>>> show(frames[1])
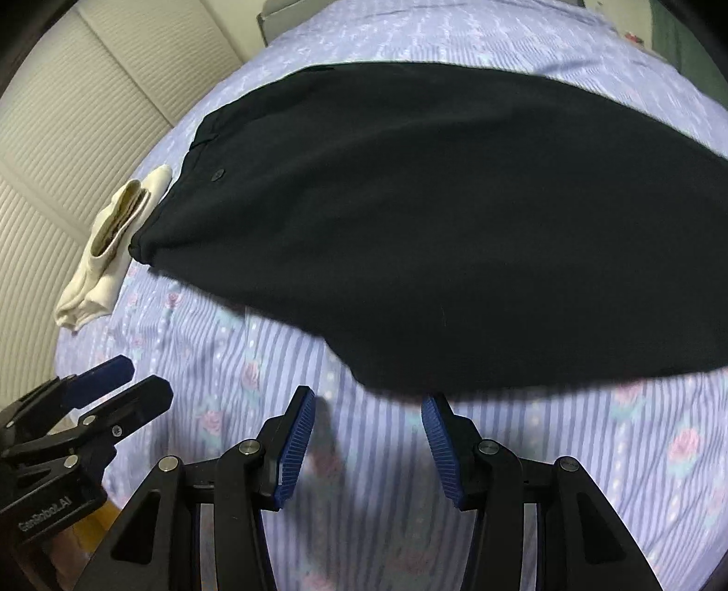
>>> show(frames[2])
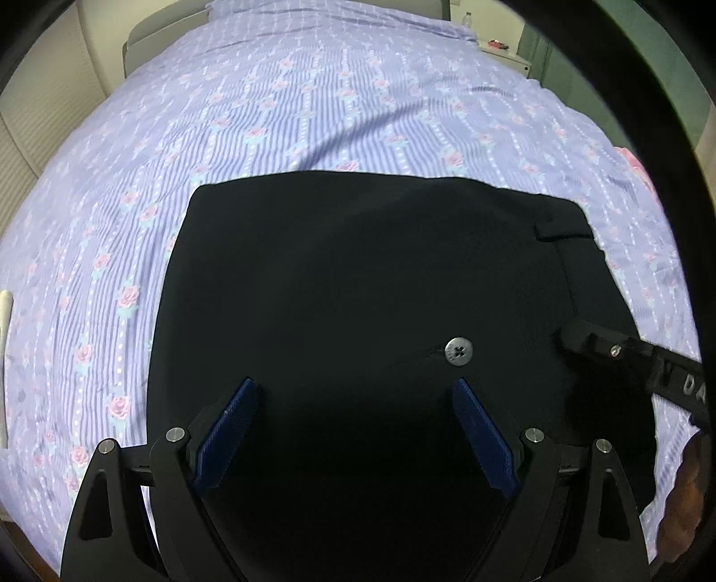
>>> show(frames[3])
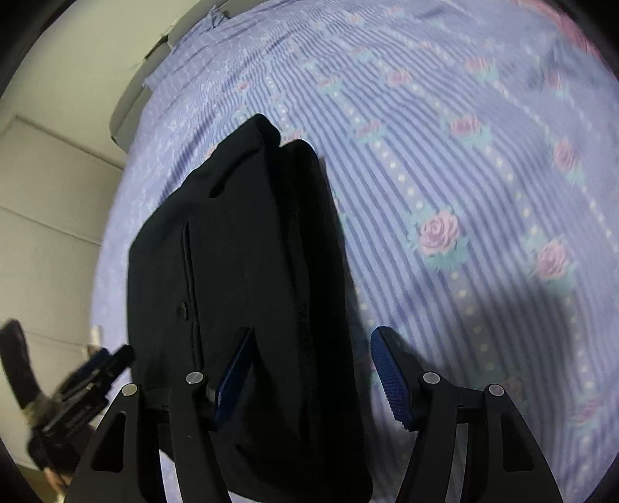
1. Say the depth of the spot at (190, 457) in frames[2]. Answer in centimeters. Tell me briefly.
Looks like 6.2 cm.
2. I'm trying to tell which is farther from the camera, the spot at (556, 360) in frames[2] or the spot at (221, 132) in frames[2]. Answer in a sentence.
That would be the spot at (221, 132) in frames[2].
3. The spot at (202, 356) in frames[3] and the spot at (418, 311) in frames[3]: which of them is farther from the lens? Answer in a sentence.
It would be the spot at (202, 356) in frames[3].
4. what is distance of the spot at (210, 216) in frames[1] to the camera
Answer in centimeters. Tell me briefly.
Roughly 20.5 cm.
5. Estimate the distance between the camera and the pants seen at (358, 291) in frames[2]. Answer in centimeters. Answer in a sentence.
Its depth is about 14.6 cm.
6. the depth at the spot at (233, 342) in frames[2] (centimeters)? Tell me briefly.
Approximately 13.6 cm.
